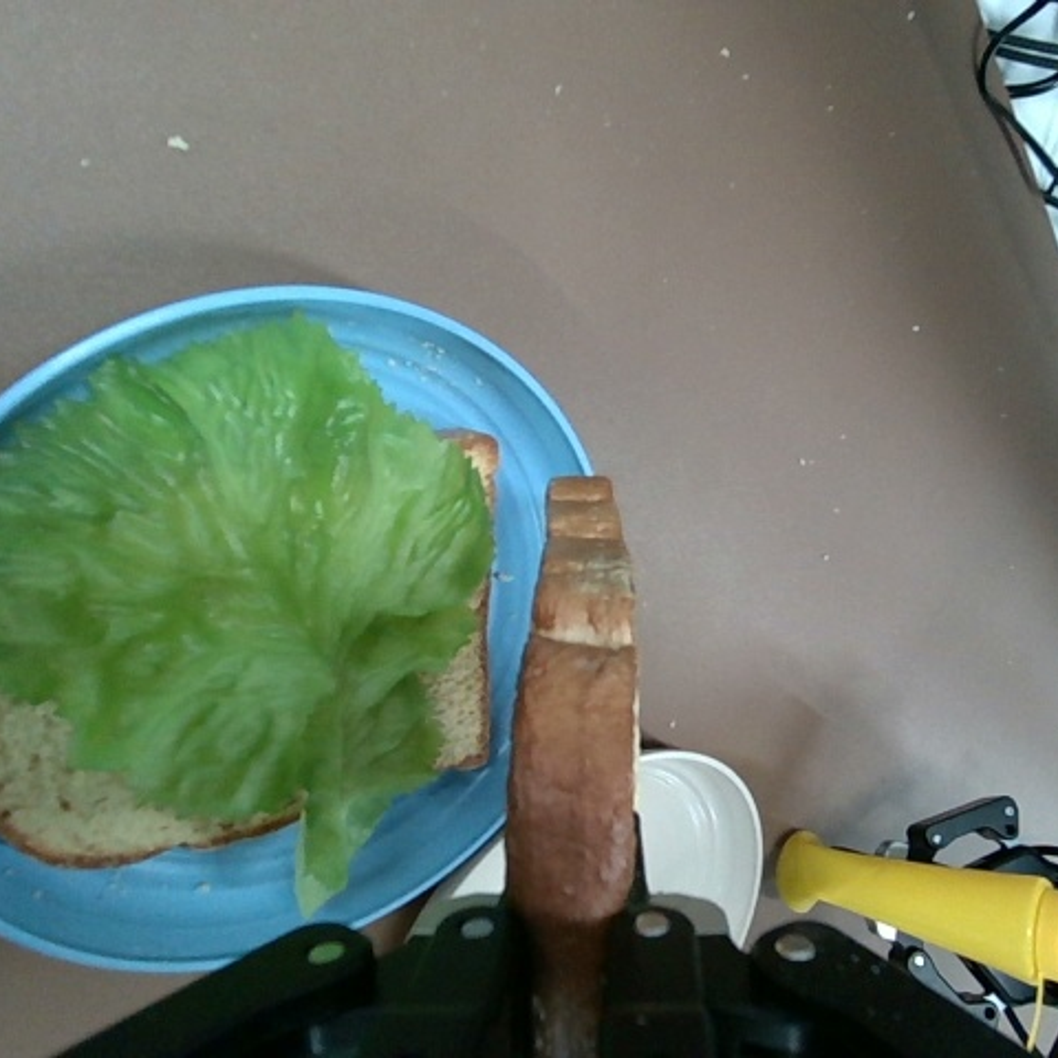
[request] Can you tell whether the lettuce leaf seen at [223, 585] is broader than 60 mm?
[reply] Yes
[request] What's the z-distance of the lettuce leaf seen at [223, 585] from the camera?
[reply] 20.9 cm
